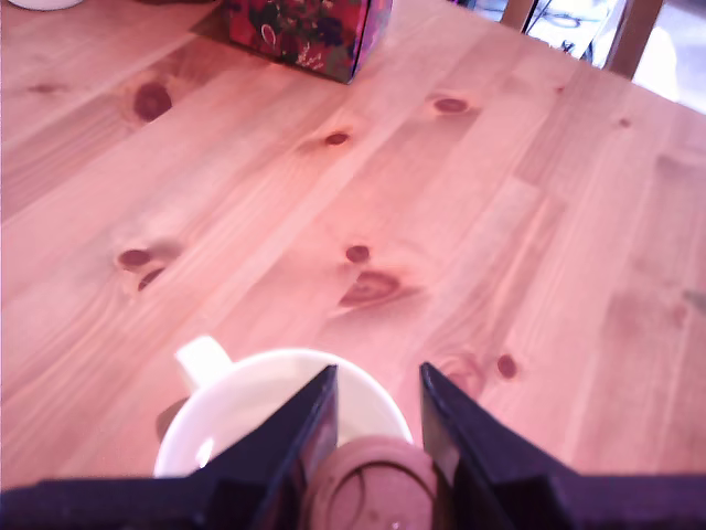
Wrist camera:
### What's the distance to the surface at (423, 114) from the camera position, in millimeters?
399 millimeters

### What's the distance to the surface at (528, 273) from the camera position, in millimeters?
319 millimeters

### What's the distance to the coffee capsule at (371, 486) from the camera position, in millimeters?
86 millimeters

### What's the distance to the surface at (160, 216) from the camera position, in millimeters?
304 millimeters

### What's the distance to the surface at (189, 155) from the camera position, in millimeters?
336 millimeters

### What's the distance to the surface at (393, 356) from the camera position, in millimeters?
272 millimeters

